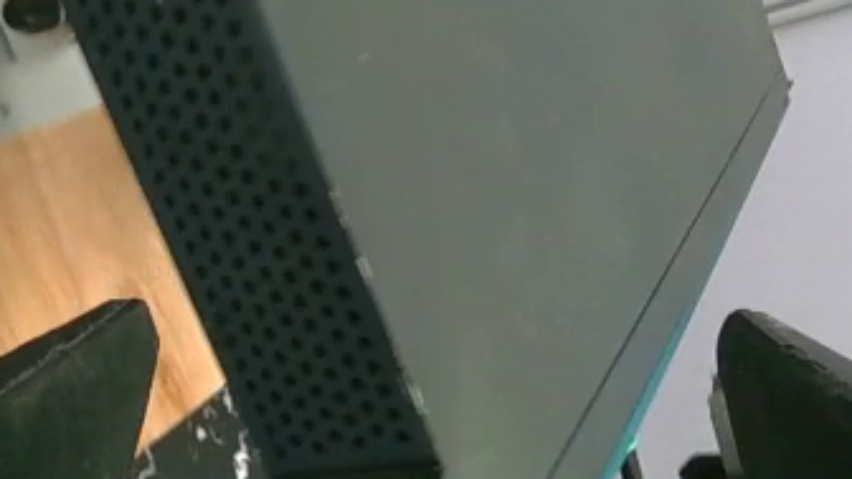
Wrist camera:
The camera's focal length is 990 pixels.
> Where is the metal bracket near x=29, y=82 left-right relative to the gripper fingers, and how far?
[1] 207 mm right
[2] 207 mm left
[2] 207 mm left
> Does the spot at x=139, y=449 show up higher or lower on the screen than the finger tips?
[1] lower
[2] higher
[1] lower
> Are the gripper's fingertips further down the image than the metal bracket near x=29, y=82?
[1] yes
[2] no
[1] yes
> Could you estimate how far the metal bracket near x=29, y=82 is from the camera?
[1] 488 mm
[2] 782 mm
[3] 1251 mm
[1] 488 mm
